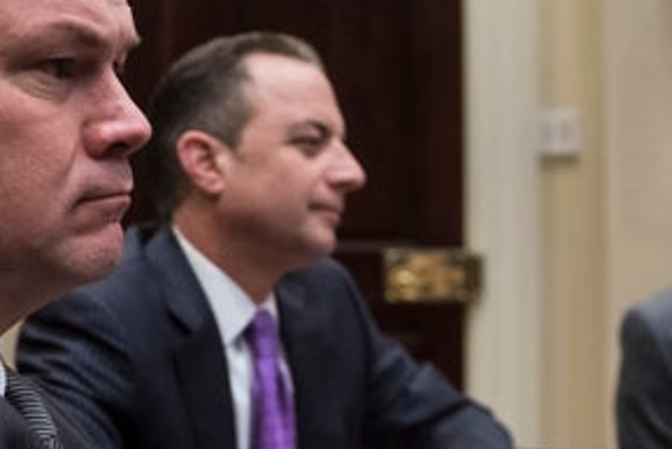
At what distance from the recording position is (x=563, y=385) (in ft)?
13.2

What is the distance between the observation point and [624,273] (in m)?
3.87

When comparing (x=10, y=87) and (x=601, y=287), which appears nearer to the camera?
(x=10, y=87)

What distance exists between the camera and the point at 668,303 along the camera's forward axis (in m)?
2.32

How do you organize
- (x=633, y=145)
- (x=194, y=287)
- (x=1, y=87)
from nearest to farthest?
(x=1, y=87) → (x=194, y=287) → (x=633, y=145)

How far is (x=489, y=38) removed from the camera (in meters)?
3.98

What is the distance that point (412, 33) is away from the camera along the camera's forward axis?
397cm

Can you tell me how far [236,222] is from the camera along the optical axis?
2089 mm

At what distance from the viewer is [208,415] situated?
6.27 ft

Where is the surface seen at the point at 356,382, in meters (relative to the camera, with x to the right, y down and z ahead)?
(0.03, 0.26, 2.20)

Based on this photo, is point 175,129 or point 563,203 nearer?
point 175,129

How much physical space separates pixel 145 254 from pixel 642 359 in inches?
33.6

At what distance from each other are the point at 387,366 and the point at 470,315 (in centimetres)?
172

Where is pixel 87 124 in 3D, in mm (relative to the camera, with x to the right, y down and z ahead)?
(-185, -74, 986)

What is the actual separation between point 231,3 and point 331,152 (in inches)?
70.6

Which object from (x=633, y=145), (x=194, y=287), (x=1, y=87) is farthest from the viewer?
(x=633, y=145)

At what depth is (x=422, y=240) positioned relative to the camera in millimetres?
3944

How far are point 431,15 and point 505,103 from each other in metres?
0.33

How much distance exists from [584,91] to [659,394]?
6.21 feet

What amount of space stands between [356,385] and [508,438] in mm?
297

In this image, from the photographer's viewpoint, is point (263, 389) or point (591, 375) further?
point (591, 375)

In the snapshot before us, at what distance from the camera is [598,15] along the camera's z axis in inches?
156

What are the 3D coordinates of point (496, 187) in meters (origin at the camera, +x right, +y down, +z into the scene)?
(0.46, -0.10, 3.97)
